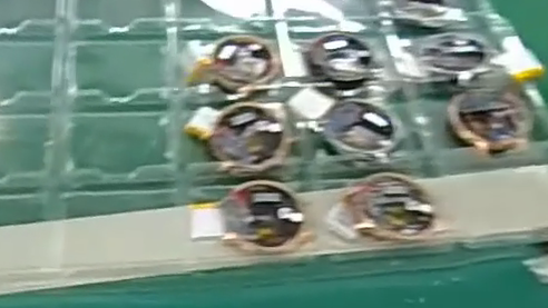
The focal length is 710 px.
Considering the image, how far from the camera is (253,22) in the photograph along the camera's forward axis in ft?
1.56

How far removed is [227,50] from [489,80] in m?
0.16

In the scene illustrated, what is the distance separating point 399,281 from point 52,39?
263 millimetres

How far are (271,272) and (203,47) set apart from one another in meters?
0.16

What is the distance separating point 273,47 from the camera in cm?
47.0

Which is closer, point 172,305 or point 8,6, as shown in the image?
point 172,305

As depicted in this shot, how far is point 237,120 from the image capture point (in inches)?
16.62

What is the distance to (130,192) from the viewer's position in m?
0.39

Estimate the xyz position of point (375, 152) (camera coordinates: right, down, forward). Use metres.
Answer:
(0.058, -0.001, 0.424)

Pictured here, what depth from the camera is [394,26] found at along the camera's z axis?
0.49 meters

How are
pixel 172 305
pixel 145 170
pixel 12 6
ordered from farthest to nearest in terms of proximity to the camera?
pixel 12 6 → pixel 145 170 → pixel 172 305

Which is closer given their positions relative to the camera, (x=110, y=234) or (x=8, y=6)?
(x=110, y=234)

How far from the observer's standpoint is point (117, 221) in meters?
0.38

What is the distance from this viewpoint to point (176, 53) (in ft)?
1.48

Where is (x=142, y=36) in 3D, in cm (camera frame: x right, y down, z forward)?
(-8.7, -7.8, 46.1)

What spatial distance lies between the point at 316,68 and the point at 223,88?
6.2 cm

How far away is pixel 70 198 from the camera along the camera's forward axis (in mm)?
384

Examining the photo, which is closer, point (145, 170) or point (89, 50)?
point (145, 170)

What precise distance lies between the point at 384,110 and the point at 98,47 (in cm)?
18.9

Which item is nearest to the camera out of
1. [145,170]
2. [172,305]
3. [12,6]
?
[172,305]

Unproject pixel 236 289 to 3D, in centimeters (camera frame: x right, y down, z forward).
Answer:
(-2.0, 6.9, 36.1)

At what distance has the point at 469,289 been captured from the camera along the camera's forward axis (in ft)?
1.25

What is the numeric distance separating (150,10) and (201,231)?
178 millimetres
